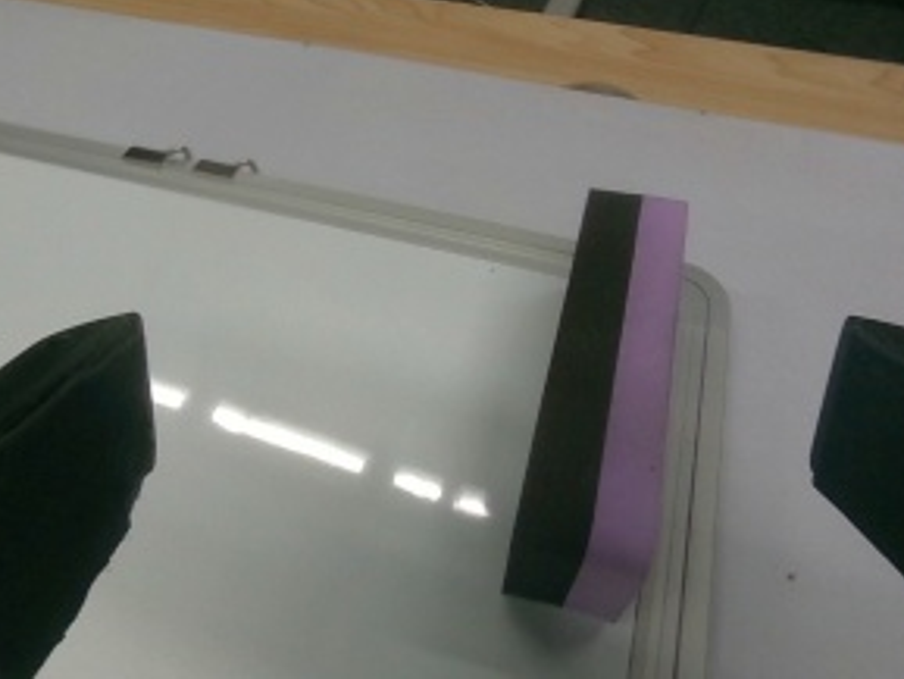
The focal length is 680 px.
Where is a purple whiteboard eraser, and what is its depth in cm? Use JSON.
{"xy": [589, 499], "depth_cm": 14.4}
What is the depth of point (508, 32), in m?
0.388
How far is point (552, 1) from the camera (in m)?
1.543
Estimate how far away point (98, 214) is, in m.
0.269
